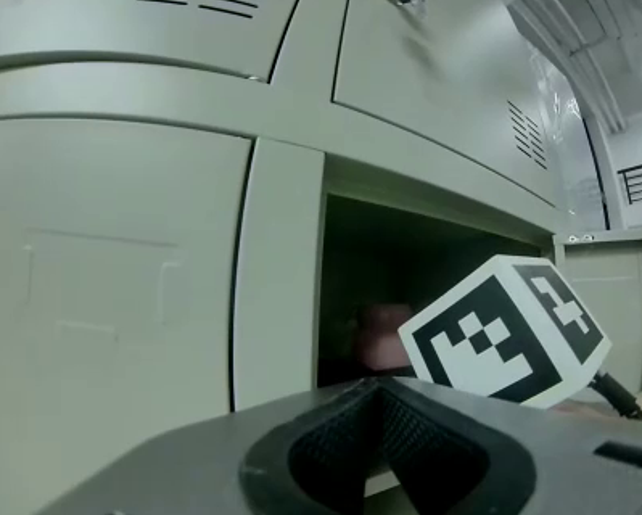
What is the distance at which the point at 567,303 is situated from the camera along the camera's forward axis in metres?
0.080

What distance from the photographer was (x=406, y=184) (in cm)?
12.3

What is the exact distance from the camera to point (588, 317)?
77 millimetres

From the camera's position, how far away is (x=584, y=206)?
1.078 feet

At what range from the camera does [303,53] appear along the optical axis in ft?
0.347

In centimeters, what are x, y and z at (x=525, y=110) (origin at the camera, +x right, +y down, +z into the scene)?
(21.4, -16.7, 18.2)

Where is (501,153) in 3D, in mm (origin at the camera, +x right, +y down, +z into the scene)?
(141, -86, 152)

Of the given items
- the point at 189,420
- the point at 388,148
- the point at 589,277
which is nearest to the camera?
the point at 189,420

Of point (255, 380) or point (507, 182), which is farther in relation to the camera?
point (507, 182)

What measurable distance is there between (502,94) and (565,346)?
0.240 metres

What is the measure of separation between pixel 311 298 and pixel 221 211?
0.047 m

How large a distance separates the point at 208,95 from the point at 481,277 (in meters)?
0.141

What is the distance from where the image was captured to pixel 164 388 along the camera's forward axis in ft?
0.251

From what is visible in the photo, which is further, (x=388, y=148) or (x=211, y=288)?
(x=388, y=148)

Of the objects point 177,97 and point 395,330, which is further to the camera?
point 395,330

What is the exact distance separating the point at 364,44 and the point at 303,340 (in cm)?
16.8

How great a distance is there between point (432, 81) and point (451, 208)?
3.62 inches

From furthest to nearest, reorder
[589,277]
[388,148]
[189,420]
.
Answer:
[589,277]
[388,148]
[189,420]

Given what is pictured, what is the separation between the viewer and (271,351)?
0.089 meters

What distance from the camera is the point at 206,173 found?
0.088m

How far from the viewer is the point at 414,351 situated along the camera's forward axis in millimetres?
110

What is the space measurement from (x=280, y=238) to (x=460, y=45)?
0.241 m

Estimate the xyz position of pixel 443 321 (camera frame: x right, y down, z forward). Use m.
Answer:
(0.056, 0.030, 0.101)
